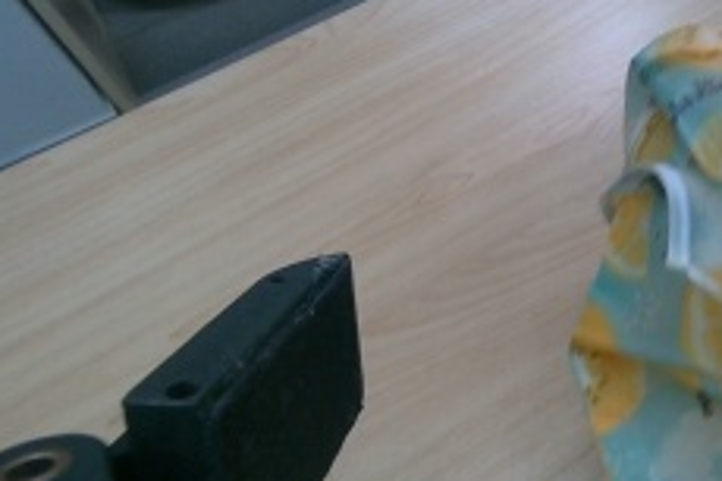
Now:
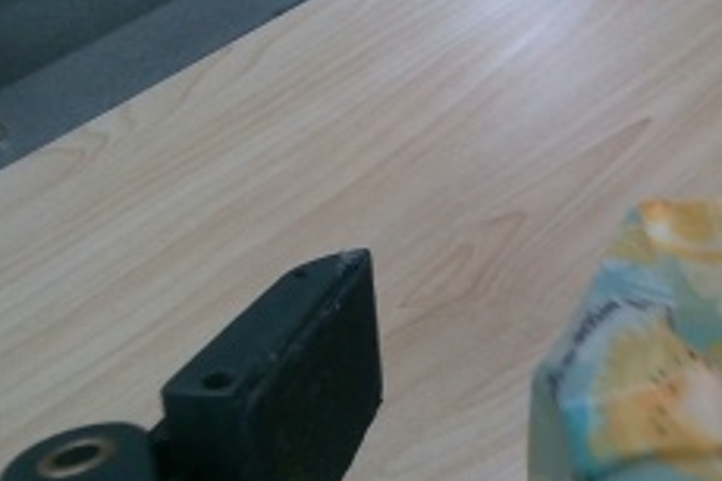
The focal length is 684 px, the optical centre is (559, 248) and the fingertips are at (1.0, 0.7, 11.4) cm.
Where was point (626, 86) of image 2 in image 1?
[706, 12]
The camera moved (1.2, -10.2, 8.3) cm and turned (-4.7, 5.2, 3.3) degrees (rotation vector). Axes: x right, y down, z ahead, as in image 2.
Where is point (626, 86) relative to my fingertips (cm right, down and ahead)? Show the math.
In image 1: (706, 12)
Lens distortion: small
Without the rotation = (706, 12) rotated by (4.7, -5.2, -3.3) degrees = (630, -55)
Parallax in y = -55 - 86 = -141 px
Pixels from centre = -55 - 248 = -303 px
Depth = (focal length · move down - pixels from centre · move ahead) / parallax = (684 · (-10.2) - (-303) · 8.3) / (-141) = (-6976.8 - (-2514.9)) / (-141) = -4461.9 / (-141) = 31.6 cm
Right of the camera = (x - centre x) · depth / focal length = (626 - 559) · 31.6 / 684 = 3.1 cm
Down from the camera = (y - centre y) · depth / focal length = (86 - 248) · 31.6 / 684 = -7.5 cm
Offset = (right, down, depth) - fingertips = (3.1, -7.5, 31.6) - (1.0, 0.7, 11.4) = (2.1, -8.2, 20.2) cm
Between the fingers? no
